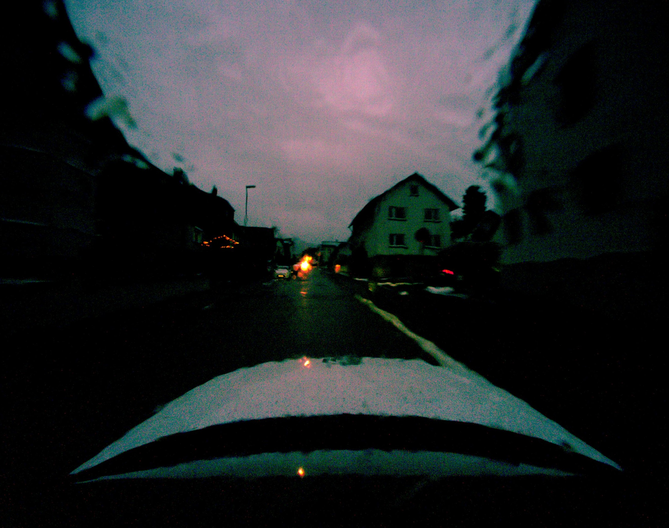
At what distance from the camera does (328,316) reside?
7.80 meters

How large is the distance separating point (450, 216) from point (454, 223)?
101 centimetres

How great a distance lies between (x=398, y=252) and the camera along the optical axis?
2692 centimetres

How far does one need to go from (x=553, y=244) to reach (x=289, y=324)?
7.87 m

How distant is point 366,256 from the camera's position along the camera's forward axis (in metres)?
27.2

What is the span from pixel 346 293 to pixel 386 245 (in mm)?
13740

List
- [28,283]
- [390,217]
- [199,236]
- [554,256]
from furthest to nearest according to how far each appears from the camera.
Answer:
[390,217]
[199,236]
[554,256]
[28,283]

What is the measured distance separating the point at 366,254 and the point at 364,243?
1.53 meters

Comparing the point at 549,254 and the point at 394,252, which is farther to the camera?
the point at 394,252

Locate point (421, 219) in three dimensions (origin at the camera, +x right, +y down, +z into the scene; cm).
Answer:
(905, -473, 2764)

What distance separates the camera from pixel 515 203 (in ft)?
32.3

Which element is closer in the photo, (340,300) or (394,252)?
(340,300)

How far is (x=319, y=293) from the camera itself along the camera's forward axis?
1382cm

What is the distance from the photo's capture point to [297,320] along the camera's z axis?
7246 mm

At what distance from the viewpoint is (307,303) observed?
10.4 metres

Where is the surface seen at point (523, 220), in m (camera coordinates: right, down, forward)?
(6.82, -1.53, 9.28)

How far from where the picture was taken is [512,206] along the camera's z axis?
10151mm

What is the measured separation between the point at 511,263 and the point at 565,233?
13.2 feet

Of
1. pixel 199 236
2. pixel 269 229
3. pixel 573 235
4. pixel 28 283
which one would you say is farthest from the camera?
pixel 269 229

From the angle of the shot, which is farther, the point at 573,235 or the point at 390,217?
the point at 390,217

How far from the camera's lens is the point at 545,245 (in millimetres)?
7665

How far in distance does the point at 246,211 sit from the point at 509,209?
716 inches

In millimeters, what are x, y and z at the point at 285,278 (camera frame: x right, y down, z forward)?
(-5742, 1628, 26567)
